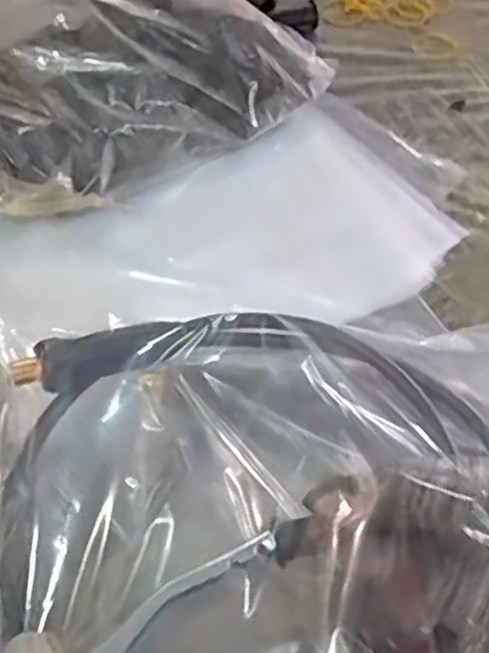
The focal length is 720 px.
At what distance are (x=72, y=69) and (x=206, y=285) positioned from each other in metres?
0.167

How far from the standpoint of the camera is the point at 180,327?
39.1 centimetres

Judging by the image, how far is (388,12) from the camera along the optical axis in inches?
24.81

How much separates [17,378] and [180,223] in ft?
0.569

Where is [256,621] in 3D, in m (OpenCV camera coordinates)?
(0.005, 0.130, 0.322)

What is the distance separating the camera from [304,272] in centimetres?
45.6

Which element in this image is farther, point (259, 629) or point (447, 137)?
point (447, 137)

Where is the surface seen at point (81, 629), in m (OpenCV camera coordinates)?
(-0.070, 0.130, 0.312)

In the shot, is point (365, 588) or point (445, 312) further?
point (445, 312)

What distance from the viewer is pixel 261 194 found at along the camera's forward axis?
49.9 cm

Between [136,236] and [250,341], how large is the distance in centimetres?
13.0

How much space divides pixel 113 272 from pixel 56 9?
0.199m

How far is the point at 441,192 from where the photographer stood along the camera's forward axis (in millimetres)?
505

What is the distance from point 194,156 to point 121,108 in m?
0.066

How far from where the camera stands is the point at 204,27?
0.493m

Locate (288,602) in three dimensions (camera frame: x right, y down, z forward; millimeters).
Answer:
(19, 123, 325)

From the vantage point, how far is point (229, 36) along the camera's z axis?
1.614 feet

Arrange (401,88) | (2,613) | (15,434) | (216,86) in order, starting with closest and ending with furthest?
1. (2,613)
2. (15,434)
3. (216,86)
4. (401,88)

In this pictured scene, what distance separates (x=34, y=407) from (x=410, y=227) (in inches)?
10.57

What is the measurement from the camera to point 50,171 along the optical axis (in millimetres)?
445

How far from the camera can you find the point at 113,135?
0.450m

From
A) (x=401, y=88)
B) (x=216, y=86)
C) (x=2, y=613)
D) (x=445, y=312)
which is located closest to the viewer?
(x=2, y=613)
